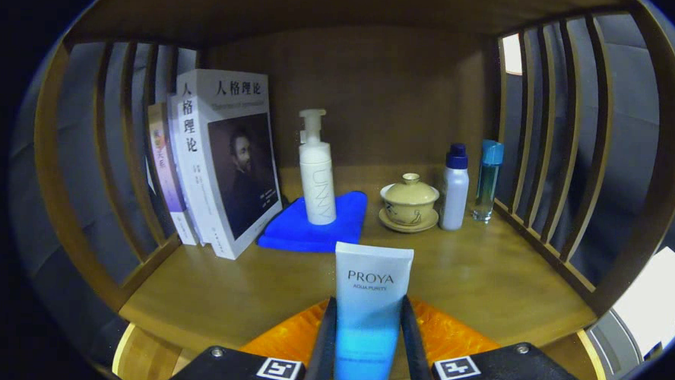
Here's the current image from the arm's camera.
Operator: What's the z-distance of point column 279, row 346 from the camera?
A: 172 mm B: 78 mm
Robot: B: 78 mm
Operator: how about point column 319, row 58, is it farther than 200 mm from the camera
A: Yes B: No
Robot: A: Yes
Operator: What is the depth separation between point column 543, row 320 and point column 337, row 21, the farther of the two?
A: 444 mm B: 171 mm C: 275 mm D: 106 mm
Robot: B: 171 mm
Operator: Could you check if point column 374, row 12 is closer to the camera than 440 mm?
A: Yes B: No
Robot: A: Yes
